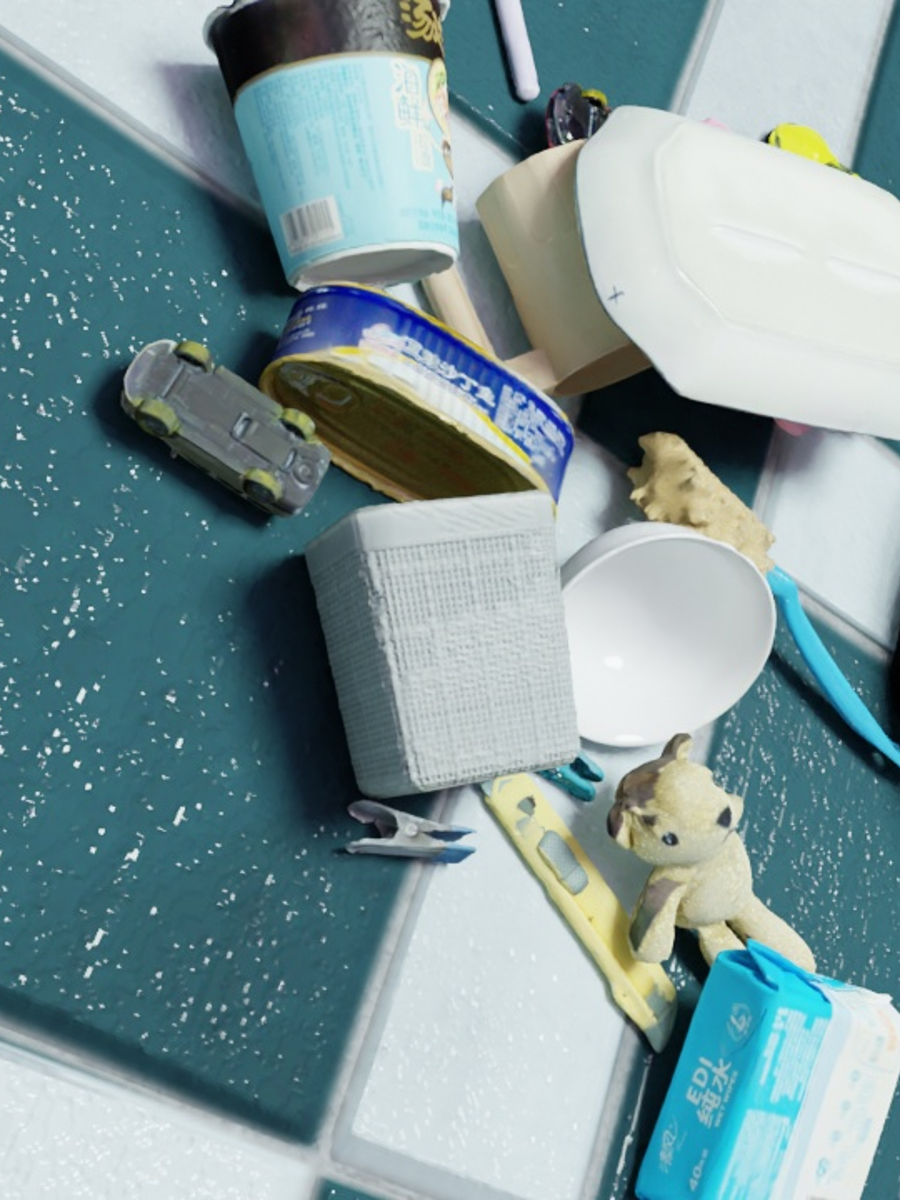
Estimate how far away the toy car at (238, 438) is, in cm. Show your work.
Edges: (131, 362), (317, 488)
Actual size ≈ 9.5 cm
Apparent size = √((317 − 131)² + (488 − 362)²) = 225 px
Focal length ≈ 1530 px
Depth = focal length × actual size / apparent size = 1530 × 9.5 / 225 = 64.6 cm
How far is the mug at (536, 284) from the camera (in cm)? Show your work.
Edges: (508, 168), (577, 396)
Actual size ≈ 11.9 cm
Apparent size = √((577 − 508)² + (396 − 168)²) = 238 px
Depth = focal length × actual size / apparent size = 1530 × 11.9 / 238 = 76.5 cm
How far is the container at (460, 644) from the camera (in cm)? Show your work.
Edges: (425, 501), (466, 786)
Actual size ≈ 12.2 cm
Apparent size = √((466 − 425)² + (786 − 501)²) = 288 px
Depth = focal length × actual size / apparent size = 1530 × 12.2 / 288 = 64.8 cm
